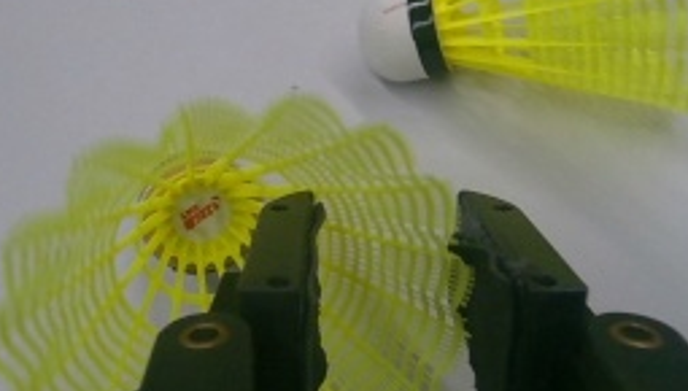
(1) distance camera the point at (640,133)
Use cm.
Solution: The point at (640,133) sits about 15.1 centimeters away.
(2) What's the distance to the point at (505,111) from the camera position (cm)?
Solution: The camera is 16.0 centimeters from the point at (505,111).
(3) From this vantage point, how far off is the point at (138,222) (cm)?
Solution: Roughly 14.0 centimeters.
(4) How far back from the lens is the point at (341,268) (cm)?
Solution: Around 11.8 centimeters.
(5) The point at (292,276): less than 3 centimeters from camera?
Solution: no
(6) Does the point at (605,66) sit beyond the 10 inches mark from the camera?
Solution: no
